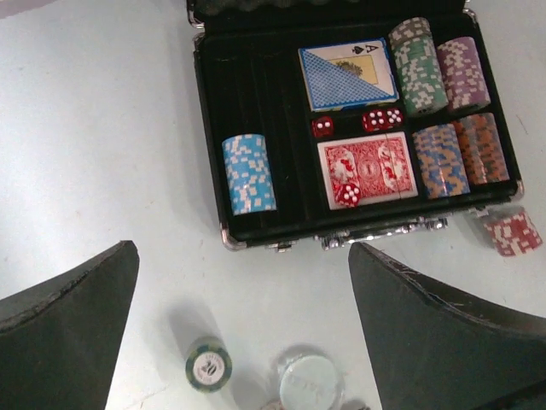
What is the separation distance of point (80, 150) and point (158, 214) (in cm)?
9.8

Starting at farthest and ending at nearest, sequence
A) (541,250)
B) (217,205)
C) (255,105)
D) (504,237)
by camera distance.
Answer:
(541,250) → (504,237) → (255,105) → (217,205)

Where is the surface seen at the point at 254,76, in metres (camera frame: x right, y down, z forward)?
(-0.018, -0.123, 0.351)

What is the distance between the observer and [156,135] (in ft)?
1.170

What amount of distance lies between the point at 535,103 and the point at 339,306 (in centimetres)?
32.5

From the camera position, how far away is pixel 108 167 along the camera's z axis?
345 millimetres

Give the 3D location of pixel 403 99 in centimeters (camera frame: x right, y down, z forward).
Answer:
(13.0, -10.6, 37.9)

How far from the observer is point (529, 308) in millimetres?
405

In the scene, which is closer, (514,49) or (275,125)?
(275,125)

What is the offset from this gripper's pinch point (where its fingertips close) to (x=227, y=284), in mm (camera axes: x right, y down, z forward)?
(-31, 58, 203)

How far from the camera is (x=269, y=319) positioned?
35.5 cm

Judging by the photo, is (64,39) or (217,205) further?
(64,39)

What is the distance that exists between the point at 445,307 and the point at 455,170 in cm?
30.3

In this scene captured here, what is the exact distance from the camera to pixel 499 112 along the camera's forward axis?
0.383 meters

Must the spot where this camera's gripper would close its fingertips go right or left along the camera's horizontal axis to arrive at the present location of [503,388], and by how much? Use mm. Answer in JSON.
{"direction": "right", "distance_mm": 52}

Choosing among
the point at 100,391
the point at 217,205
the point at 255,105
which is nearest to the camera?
the point at 100,391

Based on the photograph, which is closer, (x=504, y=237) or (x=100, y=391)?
(x=100, y=391)

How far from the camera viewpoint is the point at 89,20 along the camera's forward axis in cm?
35.8

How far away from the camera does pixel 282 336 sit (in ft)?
1.166

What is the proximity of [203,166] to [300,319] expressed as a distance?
17.8cm

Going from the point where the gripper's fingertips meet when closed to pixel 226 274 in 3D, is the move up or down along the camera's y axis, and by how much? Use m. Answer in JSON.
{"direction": "down", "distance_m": 0.049}

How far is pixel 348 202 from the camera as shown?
1.116ft

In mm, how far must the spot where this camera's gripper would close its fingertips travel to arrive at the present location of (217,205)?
181

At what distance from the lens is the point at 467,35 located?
0.393 meters

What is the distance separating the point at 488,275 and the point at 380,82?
232 millimetres

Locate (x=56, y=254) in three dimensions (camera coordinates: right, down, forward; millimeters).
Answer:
(-202, 47, 327)

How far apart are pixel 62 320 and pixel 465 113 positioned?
409 millimetres
